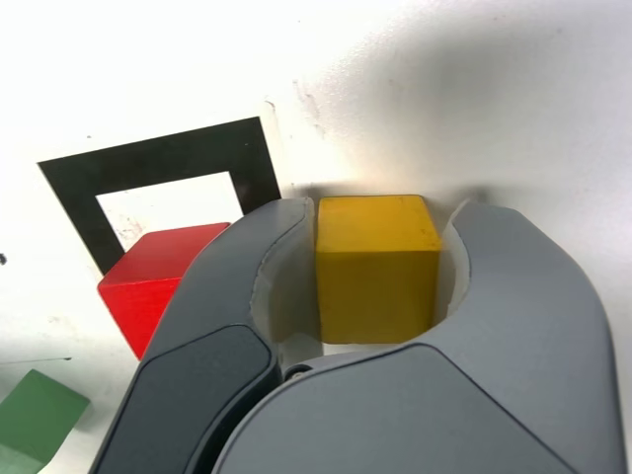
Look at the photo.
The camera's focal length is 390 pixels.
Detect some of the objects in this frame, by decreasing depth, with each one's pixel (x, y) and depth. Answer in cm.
- green cube: [37, 417], 21.9 cm
- red cube: [137, 289], 13.8 cm

